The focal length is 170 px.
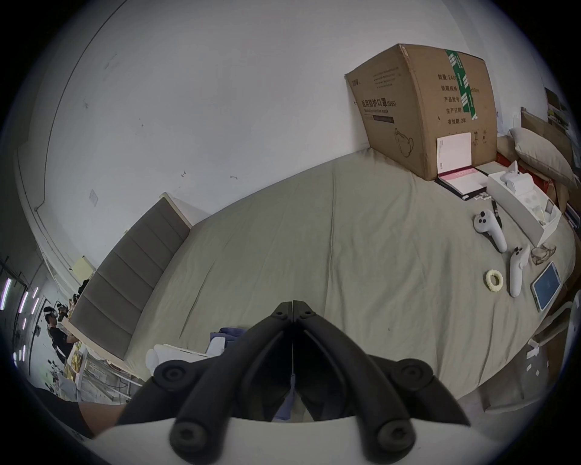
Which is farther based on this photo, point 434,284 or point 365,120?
point 365,120

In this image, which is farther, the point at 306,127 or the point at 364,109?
the point at 306,127

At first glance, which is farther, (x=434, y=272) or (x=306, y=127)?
(x=306, y=127)

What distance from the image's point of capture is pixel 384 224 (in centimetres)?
43.9

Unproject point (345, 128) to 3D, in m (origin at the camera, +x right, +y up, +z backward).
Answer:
(0.342, 0.650, -0.914)

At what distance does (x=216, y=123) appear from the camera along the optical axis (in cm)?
87.5

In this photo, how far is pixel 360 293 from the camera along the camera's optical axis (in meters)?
0.329

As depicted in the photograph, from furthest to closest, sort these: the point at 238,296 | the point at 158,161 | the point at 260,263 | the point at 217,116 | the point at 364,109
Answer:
the point at 158,161, the point at 217,116, the point at 364,109, the point at 260,263, the point at 238,296

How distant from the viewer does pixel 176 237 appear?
1116mm

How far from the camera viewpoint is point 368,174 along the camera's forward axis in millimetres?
689

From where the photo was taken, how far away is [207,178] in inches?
43.27

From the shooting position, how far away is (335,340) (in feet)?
0.215

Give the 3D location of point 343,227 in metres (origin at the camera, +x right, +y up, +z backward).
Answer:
(0.161, 0.015, -0.503)

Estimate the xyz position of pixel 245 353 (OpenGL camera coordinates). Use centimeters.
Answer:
(-1.8, -4.9, -5.7)

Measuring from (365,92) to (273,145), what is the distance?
630mm

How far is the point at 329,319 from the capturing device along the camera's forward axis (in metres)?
0.315

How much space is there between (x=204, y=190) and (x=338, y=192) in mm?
981

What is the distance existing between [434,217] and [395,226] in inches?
4.96

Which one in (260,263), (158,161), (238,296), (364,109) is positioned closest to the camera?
(238,296)

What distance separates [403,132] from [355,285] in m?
0.624

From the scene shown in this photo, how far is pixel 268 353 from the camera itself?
0.062 meters

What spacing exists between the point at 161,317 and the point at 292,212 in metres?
0.745

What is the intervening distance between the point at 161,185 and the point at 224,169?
588mm
